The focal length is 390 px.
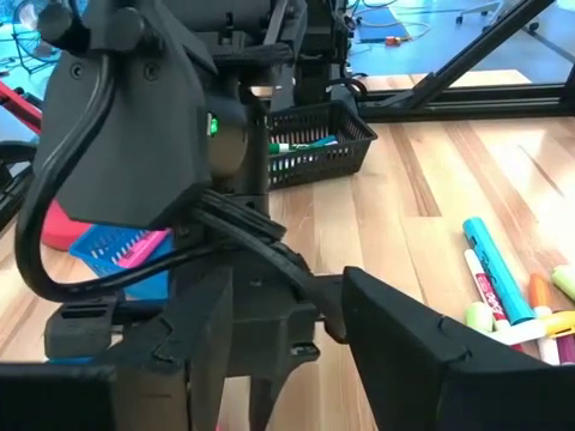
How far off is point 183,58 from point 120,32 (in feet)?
0.068

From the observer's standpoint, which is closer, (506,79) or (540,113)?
(540,113)

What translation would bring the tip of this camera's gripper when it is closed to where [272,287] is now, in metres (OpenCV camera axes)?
(-0.007, 0.009, 0.049)

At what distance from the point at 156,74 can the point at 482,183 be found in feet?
1.387

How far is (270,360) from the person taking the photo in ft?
0.509

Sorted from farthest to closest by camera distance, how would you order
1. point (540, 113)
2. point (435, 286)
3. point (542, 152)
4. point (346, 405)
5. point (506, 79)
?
1. point (506, 79)
2. point (540, 113)
3. point (542, 152)
4. point (435, 286)
5. point (346, 405)

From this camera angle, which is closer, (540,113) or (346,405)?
(346,405)

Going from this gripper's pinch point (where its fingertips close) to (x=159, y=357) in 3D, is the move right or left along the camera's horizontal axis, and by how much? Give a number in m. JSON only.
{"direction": "left", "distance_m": 0.020}

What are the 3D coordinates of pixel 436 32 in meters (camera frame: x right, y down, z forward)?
(1.263, -1.560, 3.425)

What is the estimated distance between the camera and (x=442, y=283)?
1.128 ft

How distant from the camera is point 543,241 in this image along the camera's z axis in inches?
15.01

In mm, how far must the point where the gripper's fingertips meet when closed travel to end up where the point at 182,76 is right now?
73

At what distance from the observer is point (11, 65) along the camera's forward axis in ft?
10.812

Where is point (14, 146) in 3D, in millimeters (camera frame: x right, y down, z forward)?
(-361, -91, 481)

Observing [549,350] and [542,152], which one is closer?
[549,350]

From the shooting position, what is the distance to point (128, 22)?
0.117 metres

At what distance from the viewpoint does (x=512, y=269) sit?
1.162ft

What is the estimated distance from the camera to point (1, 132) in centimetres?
251.1

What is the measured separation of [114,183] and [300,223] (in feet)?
0.975

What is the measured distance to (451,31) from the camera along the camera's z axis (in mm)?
3433

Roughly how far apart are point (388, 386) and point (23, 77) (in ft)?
13.355

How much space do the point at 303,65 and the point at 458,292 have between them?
360 millimetres

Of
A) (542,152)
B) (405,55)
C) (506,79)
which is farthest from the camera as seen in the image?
(405,55)

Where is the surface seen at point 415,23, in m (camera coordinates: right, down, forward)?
(1.167, -1.775, 3.690)

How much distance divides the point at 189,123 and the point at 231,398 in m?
0.216

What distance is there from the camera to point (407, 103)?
56.5 cm

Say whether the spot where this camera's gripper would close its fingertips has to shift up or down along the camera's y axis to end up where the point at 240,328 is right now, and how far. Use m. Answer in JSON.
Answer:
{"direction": "down", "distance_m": 0.023}
